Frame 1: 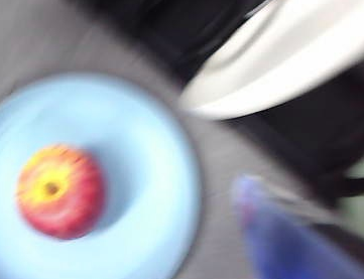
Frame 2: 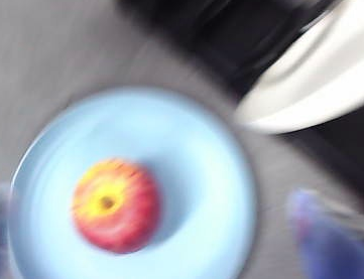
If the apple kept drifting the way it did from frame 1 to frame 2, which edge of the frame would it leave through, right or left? Right
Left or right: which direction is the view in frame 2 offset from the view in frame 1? Left
